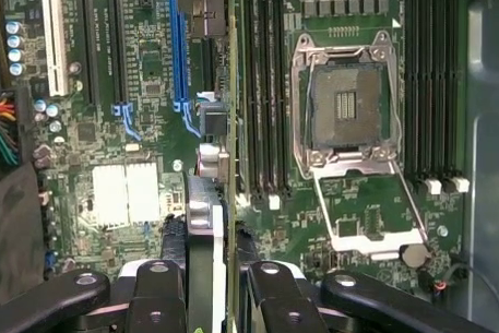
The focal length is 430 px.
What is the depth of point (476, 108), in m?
0.30
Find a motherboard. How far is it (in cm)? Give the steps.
Pixel: (353, 26)
Edge pixels: (35, 115), (464, 73)
Apparent size = sqrt((464 - 35)^2 + (115 - 73)^2) = 431 px
Actual size ≈ 30.3 cm
Depth = focal length * actual size / apparent size = 430 * 30.3 / 431 = 30.2 cm
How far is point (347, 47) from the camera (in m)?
0.30
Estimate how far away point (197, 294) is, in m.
0.13
